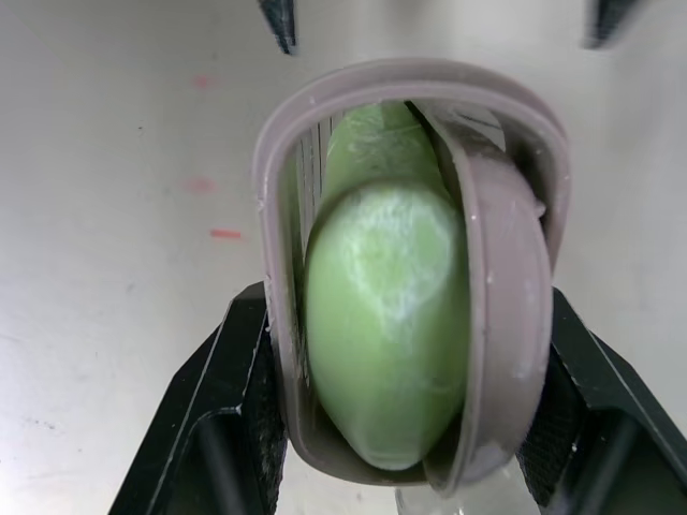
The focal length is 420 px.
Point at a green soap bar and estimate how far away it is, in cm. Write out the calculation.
Location: (386, 279)
Endpoints: (304, 289), (468, 283)
Size in the image = sqrt((468 - 304)^2 + (289 - 283)^2) = 164 px
Actual size: about 2.3 cm
Depth = focal length * actual size / size in the image = 420 * 2.3 / 164 = 5.9 cm
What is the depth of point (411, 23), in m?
0.137
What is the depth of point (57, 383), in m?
0.166
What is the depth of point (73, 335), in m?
0.162
